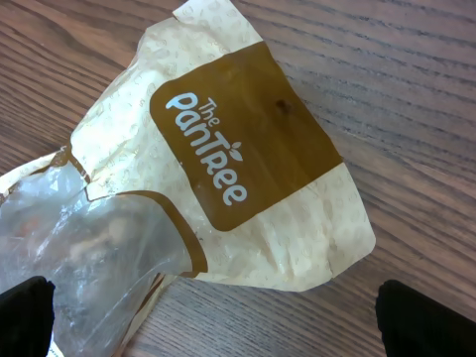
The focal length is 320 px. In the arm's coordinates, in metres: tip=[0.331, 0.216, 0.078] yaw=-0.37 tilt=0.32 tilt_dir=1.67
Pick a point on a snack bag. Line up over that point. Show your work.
Snack bag: pixel (193, 187)
Spot straight below the gripper: (235, 253)
Gap right in the picture ~ -0.017 m
Gap up in the picture ~ 0.025 m
Picture right, in the arm's axes = (cos(yaw), sin(yaw)) = (cos(-0.37), sin(-0.37)) = (0.932, -0.362)
Picture up, in the arm's axes = (-sin(yaw), cos(yaw)) = (0.362, 0.932)
Move = gap right * picture right + gap up * picture up = -0.017 * (0.932, -0.362) + 0.025 * (0.362, 0.932) = (-0.007, 0.029) m
Goal = tip + move = (0.331, 0.216) + (-0.007, 0.029) = (0.324, 0.245) m
Distance to move = sqrt((-0.007)**2 + 0.029**2) = 0.030 m
Lined up already (within 0.02 m)? 0.030 >= 0.02, so no
